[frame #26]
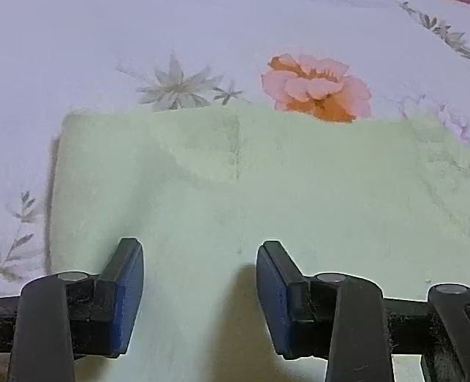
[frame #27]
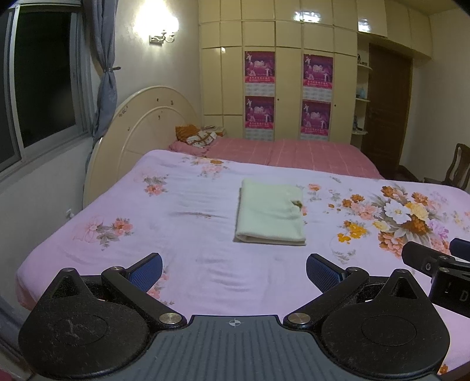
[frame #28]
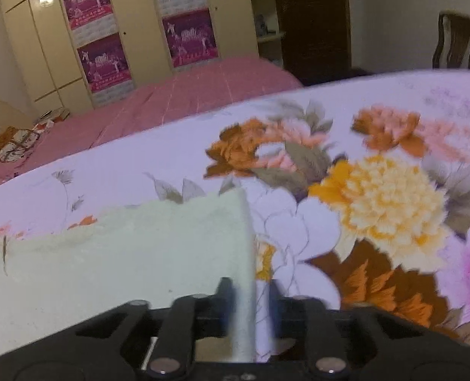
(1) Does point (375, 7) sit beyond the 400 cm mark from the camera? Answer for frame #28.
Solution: No
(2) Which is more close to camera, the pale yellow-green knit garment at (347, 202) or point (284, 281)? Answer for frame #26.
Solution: Point (284, 281)
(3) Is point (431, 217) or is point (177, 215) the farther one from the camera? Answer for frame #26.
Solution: Point (431, 217)
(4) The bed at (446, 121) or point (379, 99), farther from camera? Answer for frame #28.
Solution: Point (379, 99)
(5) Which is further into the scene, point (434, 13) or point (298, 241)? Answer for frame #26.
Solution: Point (434, 13)
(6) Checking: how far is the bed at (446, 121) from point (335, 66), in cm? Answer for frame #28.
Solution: 304.2 cm
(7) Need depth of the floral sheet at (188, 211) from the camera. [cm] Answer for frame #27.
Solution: 66.6 cm
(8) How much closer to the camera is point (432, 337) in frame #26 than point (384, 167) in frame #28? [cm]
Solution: 13.2 cm
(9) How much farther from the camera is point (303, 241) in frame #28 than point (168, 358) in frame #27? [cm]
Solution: 14.1 cm
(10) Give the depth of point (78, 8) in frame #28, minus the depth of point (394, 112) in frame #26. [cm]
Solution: 142.0 cm
